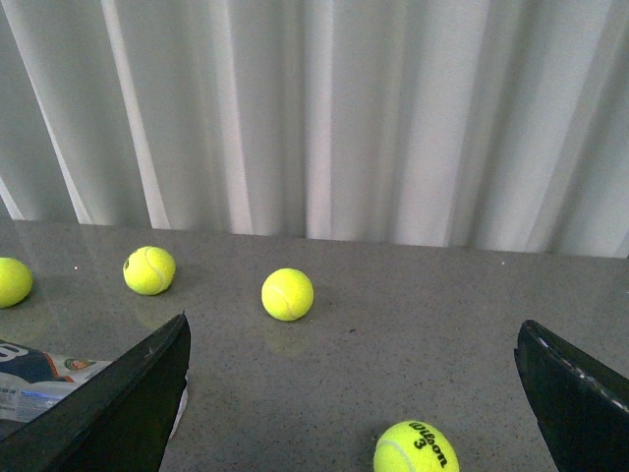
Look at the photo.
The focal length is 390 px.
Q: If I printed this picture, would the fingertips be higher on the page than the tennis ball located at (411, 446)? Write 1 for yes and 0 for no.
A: 1
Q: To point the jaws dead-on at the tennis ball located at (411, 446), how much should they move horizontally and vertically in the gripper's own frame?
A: 69 mm right; 229 mm down
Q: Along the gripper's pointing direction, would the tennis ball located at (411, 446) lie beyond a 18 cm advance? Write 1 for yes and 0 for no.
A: 0
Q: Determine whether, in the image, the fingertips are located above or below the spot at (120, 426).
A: above
